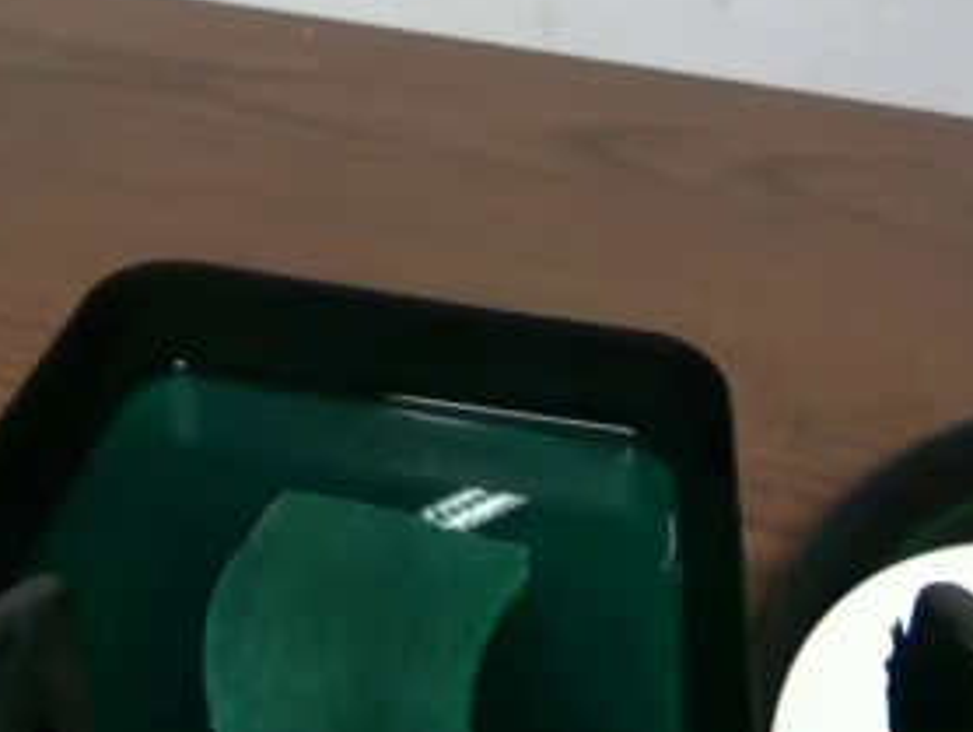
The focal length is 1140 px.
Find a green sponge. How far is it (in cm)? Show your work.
Position in the image: (358, 607)
Edge pixels: (209, 679), (471, 691)
Size in the image = sqrt((471 - 209)^2 + (691 - 679)^2) = 262 px
Physical size ≈ 5.7 cm
Distance from the camera = focal length * physical size / size in the image = 1140 * 5.7 / 262 = 24.8 cm
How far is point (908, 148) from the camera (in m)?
0.56
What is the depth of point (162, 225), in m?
0.43
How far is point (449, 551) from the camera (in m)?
0.28
